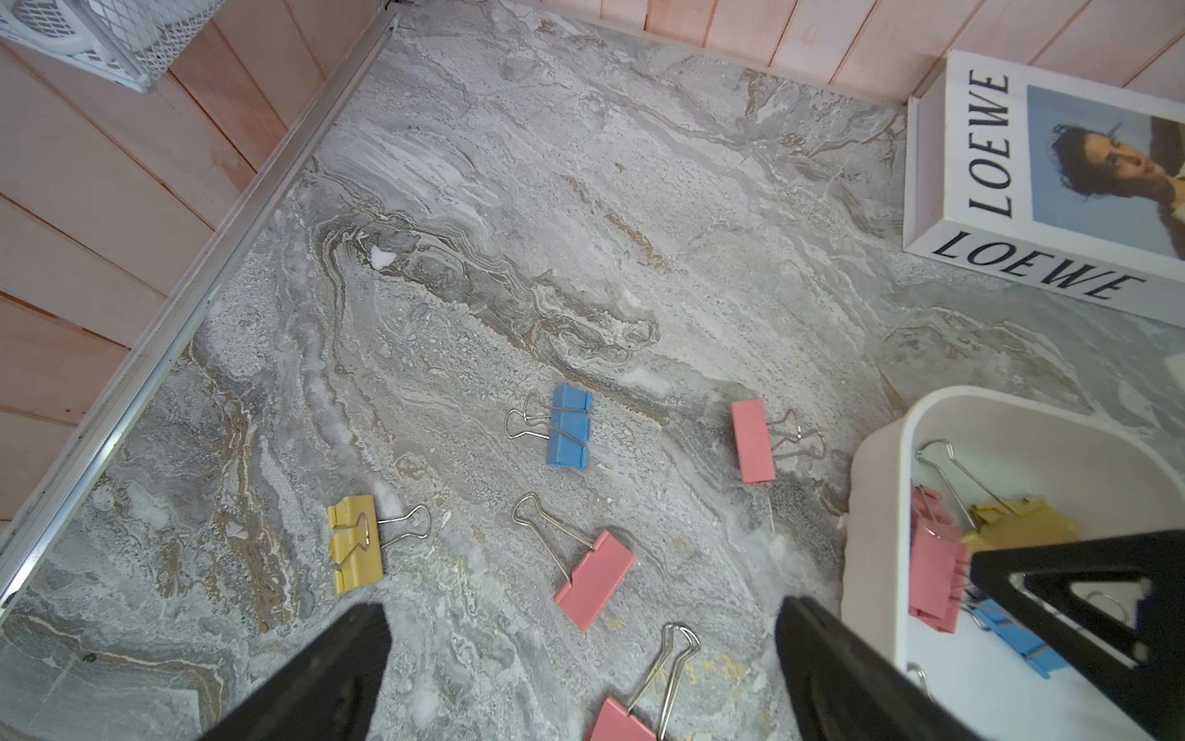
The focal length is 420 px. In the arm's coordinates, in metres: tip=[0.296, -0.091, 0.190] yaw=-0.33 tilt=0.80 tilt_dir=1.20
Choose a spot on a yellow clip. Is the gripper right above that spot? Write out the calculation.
Yellow clip: pixel (357, 546)
Where the gripper would land: (570, 562)
Error right in the image ≈ -0.127 m
Error up in the image ≈ 0.010 m
Image right, in the arm's axes = (cos(yaw), sin(yaw)) = (cos(-0.33), sin(-0.33)) = (0.946, -0.324)
Image up, in the arm's axes = (-sin(yaw), cos(yaw)) = (0.324, 0.946)
Move = error right × image right + error up × image up = -0.127 × (0.946, -0.324) + 0.010 × (0.324, 0.946) = (-0.117, 0.051) m
New position = tip + move = (0.296, -0.091) + (-0.117, 0.051) = (0.179, -0.040) m
Length of the move = √((-0.117)² + 0.051²) = 0.128 m
Lined up (within 0.02 m)? 0.128 ≥ 0.02, so no
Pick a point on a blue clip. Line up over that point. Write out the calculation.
Blue clip: pixel (569, 433)
Where the gripper would land: (570, 562)
Error right in the image ≈ -0.001 m
Error up in the image ≈ 0.075 m
Image right, in the arm's axes = (cos(yaw), sin(yaw)) = (cos(-0.33), sin(-0.33)) = (0.946, -0.324)
Image up, in the arm's axes = (-sin(yaw), cos(yaw)) = (0.324, 0.946)
Move = error right × image right + error up × image up = -0.001 × (0.946, -0.324) + 0.075 × (0.324, 0.946) = (0.023, 0.071) m
New position = tip + move = (0.296, -0.091) + (0.023, 0.071) = (0.319, -0.020) m
Length of the move = √(0.023² + 0.071²) = 0.075 m
Lined up to begin with (within 0.02 m)? 0.075 ≥ 0.02, so no
